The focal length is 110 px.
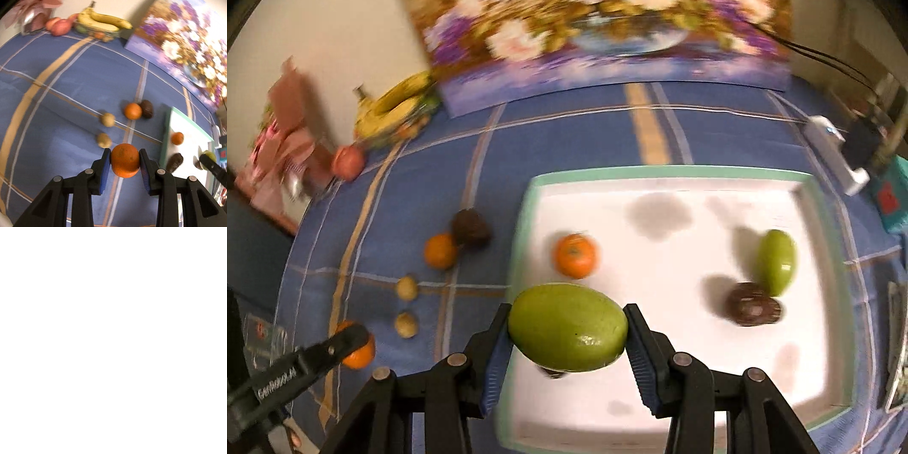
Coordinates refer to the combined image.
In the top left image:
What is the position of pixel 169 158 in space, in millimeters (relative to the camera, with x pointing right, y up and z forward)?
(130, -105, 209)

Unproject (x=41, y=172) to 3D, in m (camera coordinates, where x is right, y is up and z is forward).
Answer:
(-0.126, -0.094, 0.131)

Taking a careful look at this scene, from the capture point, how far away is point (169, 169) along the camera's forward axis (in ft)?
0.608

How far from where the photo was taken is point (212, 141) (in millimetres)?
290

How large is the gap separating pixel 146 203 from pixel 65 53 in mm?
421

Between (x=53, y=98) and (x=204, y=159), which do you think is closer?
(x=204, y=159)

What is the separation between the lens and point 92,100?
8.56 inches

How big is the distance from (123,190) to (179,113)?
0.245m

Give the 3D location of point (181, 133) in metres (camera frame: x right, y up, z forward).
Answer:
(0.168, -0.048, 0.223)

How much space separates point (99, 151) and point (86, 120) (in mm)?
62

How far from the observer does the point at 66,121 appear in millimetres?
183

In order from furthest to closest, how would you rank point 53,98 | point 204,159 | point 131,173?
point 53,98 > point 204,159 > point 131,173

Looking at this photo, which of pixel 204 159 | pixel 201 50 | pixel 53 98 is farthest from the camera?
pixel 201 50

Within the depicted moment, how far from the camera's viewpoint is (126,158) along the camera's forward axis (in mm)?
95

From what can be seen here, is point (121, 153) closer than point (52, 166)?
Yes

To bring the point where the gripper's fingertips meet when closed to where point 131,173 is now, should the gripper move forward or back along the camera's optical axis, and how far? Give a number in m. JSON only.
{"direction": "back", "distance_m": 0.031}

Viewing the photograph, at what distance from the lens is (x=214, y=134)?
13.83 inches

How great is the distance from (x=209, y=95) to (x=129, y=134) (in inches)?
19.01

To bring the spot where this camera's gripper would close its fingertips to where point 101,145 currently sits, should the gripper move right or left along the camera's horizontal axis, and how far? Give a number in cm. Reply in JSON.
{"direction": "left", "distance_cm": 3.3}

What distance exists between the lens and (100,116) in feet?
0.686

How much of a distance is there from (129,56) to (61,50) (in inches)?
8.81

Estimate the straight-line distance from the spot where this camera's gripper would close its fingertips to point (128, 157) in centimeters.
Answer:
3.2

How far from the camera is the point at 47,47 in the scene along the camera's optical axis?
0.790 ft

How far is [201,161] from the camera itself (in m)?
0.128

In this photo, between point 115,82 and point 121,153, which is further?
point 115,82

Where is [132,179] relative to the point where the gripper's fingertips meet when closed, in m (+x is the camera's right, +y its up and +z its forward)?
(0.023, -0.081, 0.047)

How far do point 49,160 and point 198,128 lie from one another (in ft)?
1.376
